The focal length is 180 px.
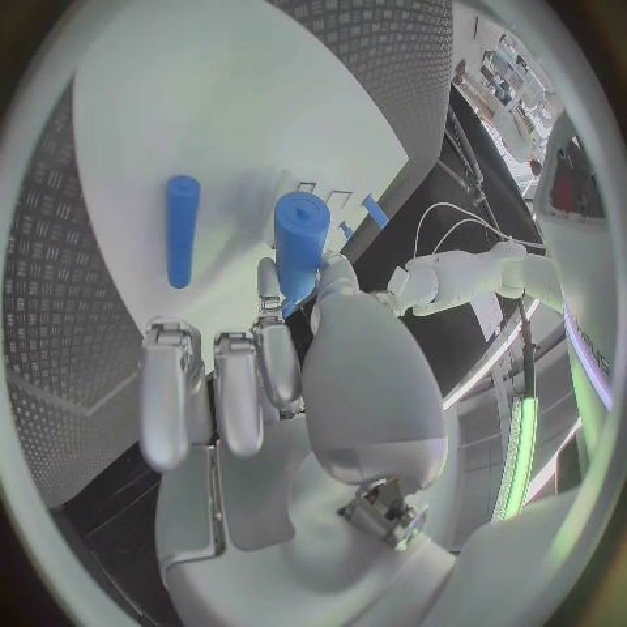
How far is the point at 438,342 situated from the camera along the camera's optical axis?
0.948 meters

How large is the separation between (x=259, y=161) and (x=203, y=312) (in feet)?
0.395

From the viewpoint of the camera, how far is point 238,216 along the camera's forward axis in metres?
0.106

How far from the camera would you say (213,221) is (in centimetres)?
9.4

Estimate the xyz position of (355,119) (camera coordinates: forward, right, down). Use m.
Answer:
(0.104, 0.039, -0.121)

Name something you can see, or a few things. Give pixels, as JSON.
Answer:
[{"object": "blue peg", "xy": [301, 241]}]

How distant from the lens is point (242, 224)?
0.115 metres

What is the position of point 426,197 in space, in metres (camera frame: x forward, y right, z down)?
(0.588, 0.511, -0.391)

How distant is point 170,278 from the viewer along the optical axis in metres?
0.084

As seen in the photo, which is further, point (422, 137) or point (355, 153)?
point (422, 137)

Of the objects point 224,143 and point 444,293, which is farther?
point 444,293

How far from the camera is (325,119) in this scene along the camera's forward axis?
0.089 m

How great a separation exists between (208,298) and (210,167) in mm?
99

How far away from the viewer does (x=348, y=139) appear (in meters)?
0.118

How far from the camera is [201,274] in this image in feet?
0.388

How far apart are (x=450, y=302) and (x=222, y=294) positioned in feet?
1.434

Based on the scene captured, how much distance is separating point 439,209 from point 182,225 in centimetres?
87.8
